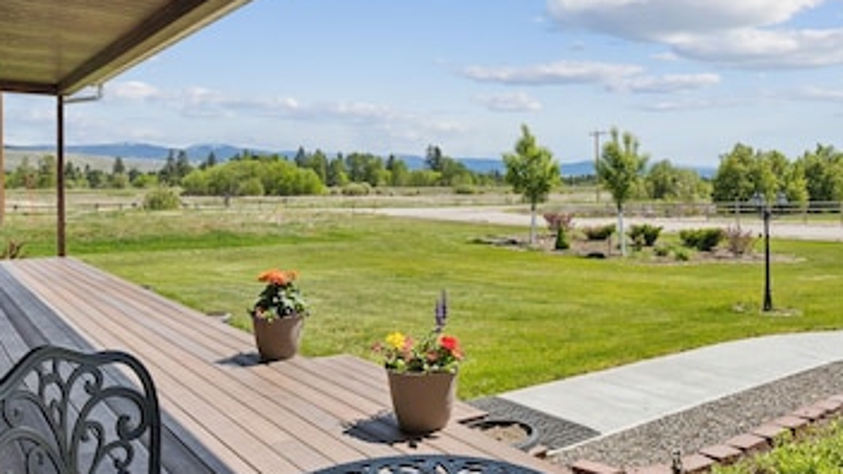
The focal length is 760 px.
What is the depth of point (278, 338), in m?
4.480
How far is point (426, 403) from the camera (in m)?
3.182
